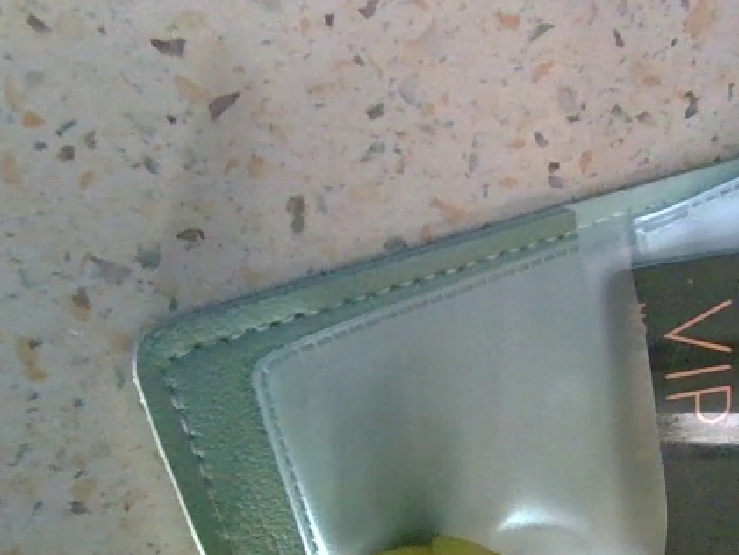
From this vantage point, how far off is the pale green card holder located at (215, 434)?
A. 0.081 m B. 0.044 m
A.
Find the distance between the spot at pixel (497, 485) and the pale green card holder located at (215, 434).
A. 0.040 m B. 0.058 m
A.
Guess how far the spot at pixel (687, 108) is from the lens.
A. 0.190 m B. 0.135 m C. 0.096 m
C.
What's the range from the camera to the spot at pixel (588, 350)?
A. 0.169 m B. 0.095 m
B.
camera to the spot at pixel (599, 499) longer than camera to the spot at pixel (25, 225)?
A. No B. Yes
B.
Give me the range from the camera to the spot at pixel (497, 485).
A. 0.195 m B. 0.094 m
B.
In this photo, does the spot at pixel (134, 139) lie less than 0.2 m from the point the shot was taken from?
A. Yes B. No
A.
